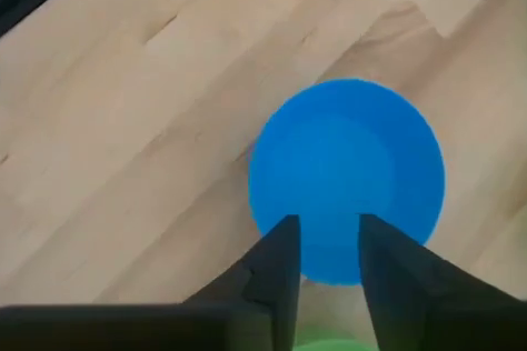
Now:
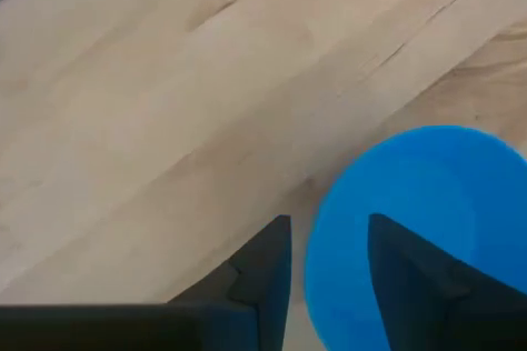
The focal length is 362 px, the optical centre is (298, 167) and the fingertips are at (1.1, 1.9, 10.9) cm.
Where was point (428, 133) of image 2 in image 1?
[330, 88]
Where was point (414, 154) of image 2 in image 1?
[325, 106]
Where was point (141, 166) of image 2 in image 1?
[121, 149]
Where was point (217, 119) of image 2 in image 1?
[174, 107]
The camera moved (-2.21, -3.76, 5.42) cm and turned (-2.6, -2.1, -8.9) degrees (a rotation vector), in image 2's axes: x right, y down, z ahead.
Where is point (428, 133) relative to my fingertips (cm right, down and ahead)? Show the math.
Same point in image 1: (330, 88)
Lens distortion: small
With the camera's turn undone = (330, 88) rotated by (2.6, 2.1, 8.9) degrees = (357, 77)
Shift in x = 357 - 428 = -71 px
Pixels from centre = 357 - 298 = 59 px
Depth = (focal length * move right - pixels from centre * move ahead) / shift = (362 * (-2.21) - 59 * 5.42) / (-71) = (-800.02 - 319.78) / (-71) = -1119.8 / (-71) = 15.8 cm
Right of the camera = (x - centre x) * depth / focal length = (428 - 298) * 15.8 / 362 = 5.7 cm
Down from the camera = (y - centre y) * depth / focal length = (133 - 167) * 15.8 / 362 = -1.5 cm
From the fingertips = (right, down, depth) - fingertips = (5.7, -1.5, 15.8) - (1.1, 1.9, 10.9) = (4.6, -3.4, 4.9) cm
Between the fingers? no
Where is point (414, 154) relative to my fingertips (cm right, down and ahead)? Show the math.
Same point in image 1: (325, 106)
Lens distortion: small
With the camera's turn undone = (325, 106) rotated by (2.6, 2.1, 8.9) degrees = (349, 95)
Shift in x = 349 - 414 = -65 px
Pixels from centre = 349 - 298 = 51 px
Depth = (focal length * move right - pixels from centre * move ahead) / shift = (362 * (-2.21) - 51 * 5.42) / (-65) = (-800.02 - 276.42) / (-65) = -1076.44 / (-65) = 16.6 cm
Right of the camera = (x - centre x) * depth / focal length = (414 - 298) * 16.6 / 362 = 5.3 cm
Down from the camera = (y - centre y) * depth / focal length = (154 - 167) * 16.6 / 362 = -0.6 cm
From the fingertips = (right, down, depth) - fingertips = (5.3, -0.6, 16.6) - (1.1, 1.9, 10.9) = (4.2, -2.5, 5.7) cm
Between the fingers? no
